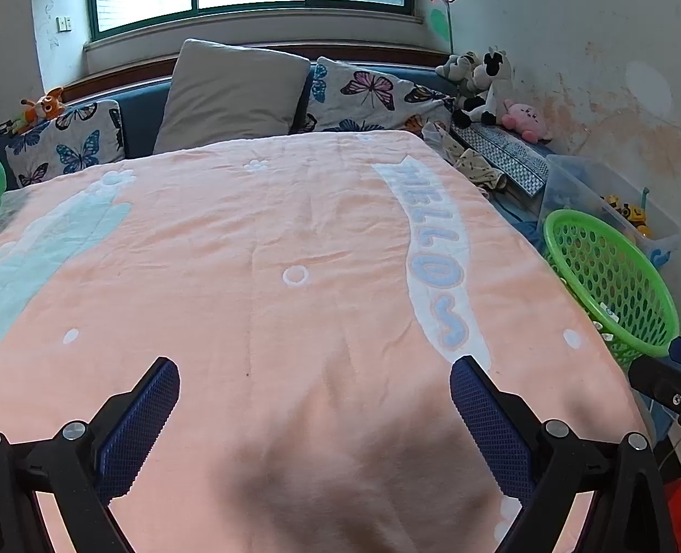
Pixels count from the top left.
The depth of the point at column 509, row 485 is 7cm.
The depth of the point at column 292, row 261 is 33cm.
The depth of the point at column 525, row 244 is 38cm.
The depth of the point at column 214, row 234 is 36cm.
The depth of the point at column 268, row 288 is 30cm.
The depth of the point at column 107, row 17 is 121cm.
